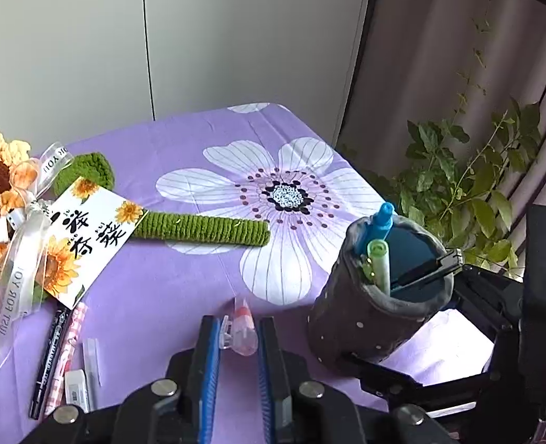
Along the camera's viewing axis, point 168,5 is 47.0 cm out.
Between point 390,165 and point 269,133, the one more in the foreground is point 269,133.
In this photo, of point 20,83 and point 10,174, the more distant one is point 20,83.
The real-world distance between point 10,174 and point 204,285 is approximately 23.7 cm.
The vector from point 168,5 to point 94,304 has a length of 52.9 cm.
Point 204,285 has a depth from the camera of 25.2 cm.
